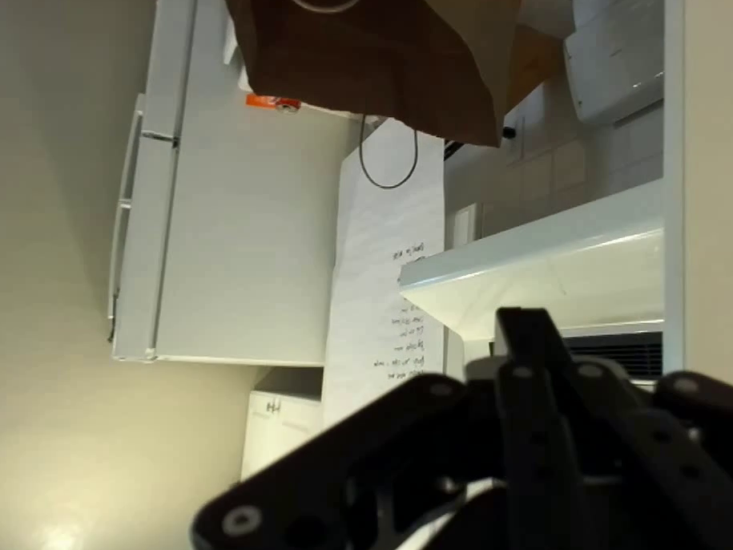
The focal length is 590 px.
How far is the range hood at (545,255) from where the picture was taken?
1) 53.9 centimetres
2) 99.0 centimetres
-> 1) 53.9 centimetres
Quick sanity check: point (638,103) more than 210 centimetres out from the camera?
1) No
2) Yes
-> 1) No
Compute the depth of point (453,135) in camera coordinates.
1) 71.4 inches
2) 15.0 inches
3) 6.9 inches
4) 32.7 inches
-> 4) 32.7 inches
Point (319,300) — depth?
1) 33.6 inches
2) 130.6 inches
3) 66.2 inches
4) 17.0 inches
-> 3) 66.2 inches
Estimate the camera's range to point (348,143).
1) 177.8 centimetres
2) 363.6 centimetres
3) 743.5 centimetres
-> 1) 177.8 centimetres
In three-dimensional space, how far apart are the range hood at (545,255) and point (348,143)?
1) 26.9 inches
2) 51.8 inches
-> 2) 51.8 inches
